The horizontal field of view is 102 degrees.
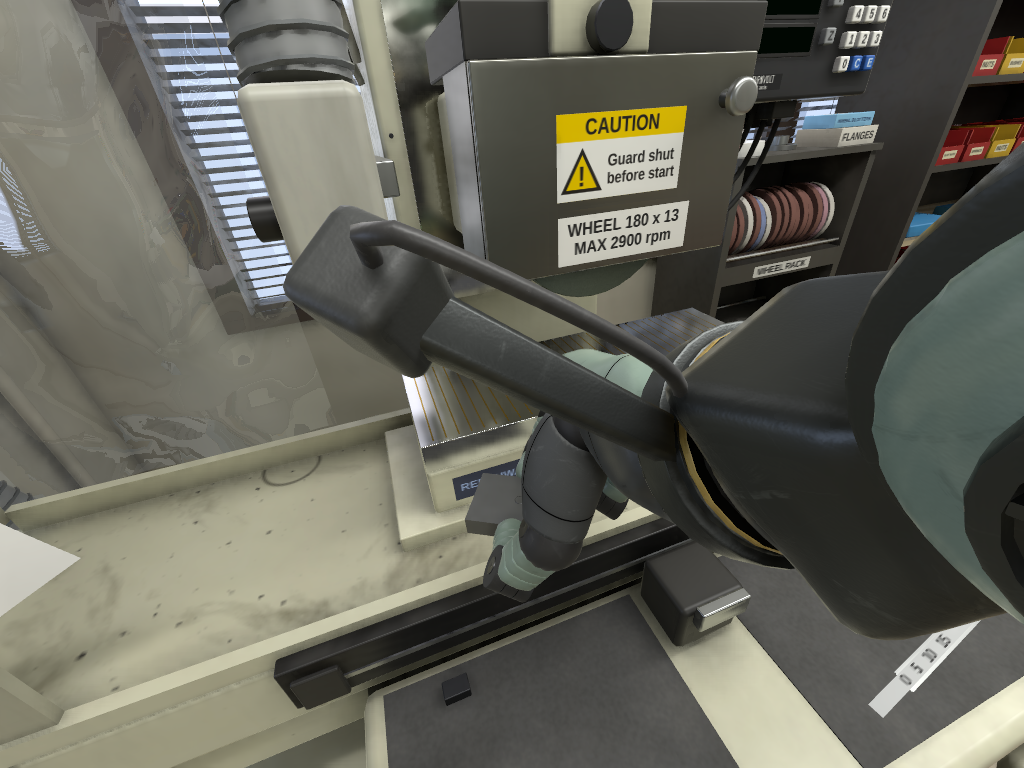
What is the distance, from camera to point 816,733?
310 mm

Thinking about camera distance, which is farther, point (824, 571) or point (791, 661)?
point (791, 661)

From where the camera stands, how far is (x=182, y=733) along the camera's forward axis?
1.041ft

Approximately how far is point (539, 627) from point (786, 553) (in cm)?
36.5

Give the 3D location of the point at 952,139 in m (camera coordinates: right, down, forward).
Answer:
(1.184, -0.657, 1.107)

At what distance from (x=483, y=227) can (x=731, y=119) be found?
23.3 centimetres

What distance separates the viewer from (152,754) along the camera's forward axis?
0.317 meters

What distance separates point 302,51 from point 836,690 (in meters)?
0.601

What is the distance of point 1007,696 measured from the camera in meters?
0.321

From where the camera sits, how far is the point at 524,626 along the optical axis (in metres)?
0.418

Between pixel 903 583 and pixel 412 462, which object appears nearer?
pixel 903 583

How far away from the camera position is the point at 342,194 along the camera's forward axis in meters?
0.287

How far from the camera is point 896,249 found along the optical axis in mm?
1181

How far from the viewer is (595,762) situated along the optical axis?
0.995 ft

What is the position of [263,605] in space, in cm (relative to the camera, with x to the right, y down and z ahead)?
(-21.8, 19.4, 36.1)

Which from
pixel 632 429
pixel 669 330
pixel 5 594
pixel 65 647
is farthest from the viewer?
pixel 669 330

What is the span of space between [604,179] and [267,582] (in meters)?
0.464

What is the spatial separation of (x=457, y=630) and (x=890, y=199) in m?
1.563

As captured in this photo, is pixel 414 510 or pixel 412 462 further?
pixel 412 462

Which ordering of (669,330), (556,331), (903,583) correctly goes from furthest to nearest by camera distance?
(556,331)
(669,330)
(903,583)

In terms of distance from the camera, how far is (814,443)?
0.064 meters

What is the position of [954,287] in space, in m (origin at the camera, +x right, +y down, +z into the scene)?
(0.040, -0.009, 0.037)

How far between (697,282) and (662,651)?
1.022m
